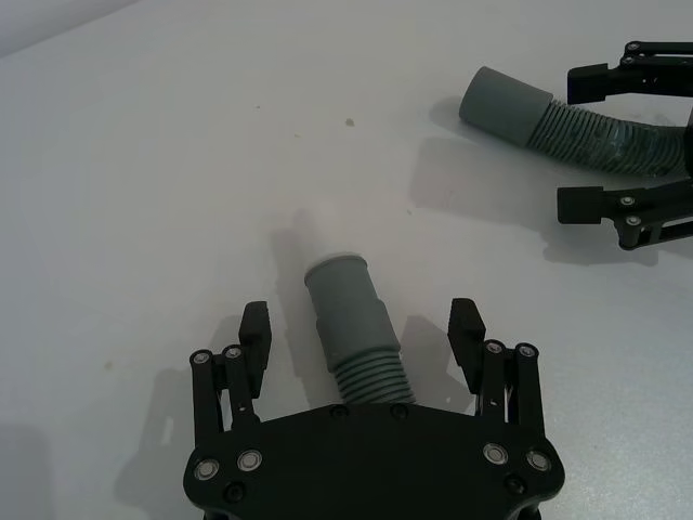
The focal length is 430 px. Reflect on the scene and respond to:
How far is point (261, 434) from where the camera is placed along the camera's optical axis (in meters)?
0.102

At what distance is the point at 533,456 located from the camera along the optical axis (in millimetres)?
96

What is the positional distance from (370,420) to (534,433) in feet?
0.127

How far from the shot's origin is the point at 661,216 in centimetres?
15.6

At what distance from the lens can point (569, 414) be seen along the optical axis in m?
0.152

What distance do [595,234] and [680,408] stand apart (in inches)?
3.22

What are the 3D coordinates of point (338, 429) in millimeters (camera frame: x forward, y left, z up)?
(103, 2, -41)

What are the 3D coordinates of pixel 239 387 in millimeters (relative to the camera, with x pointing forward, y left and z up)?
(128, 32, -38)

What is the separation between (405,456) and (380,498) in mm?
11

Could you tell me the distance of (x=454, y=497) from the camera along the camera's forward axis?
0.089 metres

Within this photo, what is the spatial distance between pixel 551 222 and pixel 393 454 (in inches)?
5.94

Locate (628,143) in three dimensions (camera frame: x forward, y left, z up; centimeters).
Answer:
(19.6, -13.1, 5.5)

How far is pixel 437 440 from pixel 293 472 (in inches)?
1.34

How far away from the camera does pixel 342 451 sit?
9.8 centimetres

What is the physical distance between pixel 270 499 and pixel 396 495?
0.027 meters

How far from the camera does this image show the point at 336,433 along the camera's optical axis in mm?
102

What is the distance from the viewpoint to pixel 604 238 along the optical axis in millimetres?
203

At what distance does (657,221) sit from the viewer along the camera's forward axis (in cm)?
15.6
